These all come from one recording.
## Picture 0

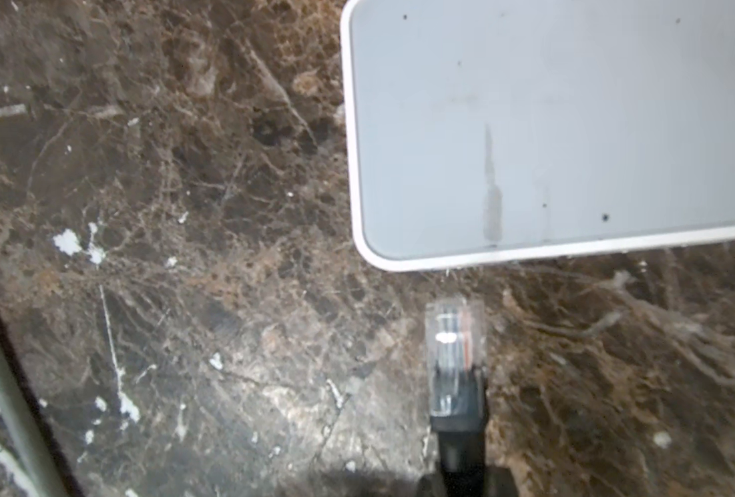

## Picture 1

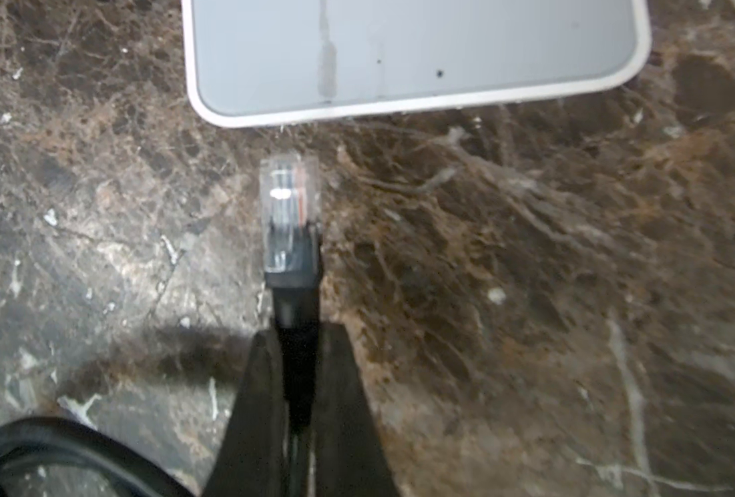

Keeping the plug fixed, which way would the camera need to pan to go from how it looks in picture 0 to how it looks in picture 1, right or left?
right
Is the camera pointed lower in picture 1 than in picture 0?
yes
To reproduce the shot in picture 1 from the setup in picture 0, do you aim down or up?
down
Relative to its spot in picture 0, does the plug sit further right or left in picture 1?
left
